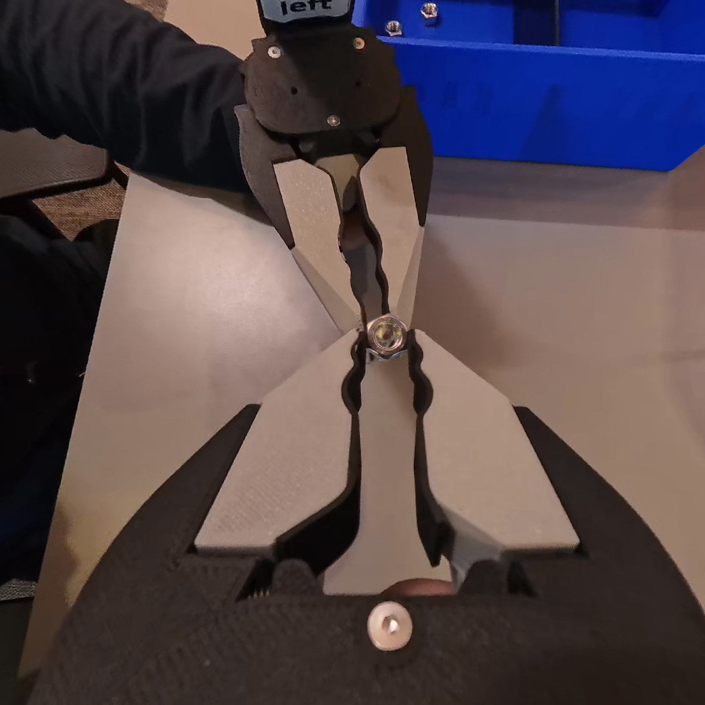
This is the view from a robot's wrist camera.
- the blue bin seen at [618, 82] distance from viewpoint (centimetres): 22.7
- pixel [414, 339] depth (centimetres): 12.4
- camera-to-pixel [355, 233] distance (centimetres): 24.6
- pixel [538, 199]/pixel [575, 114] closer to camera: pixel [575, 114]
- estimated 3D distance, pixel [538, 199] to pixel [414, 339] (centimetres): 25.9
- sensor-to-pixel [402, 480] distance (centimetres): 26.0
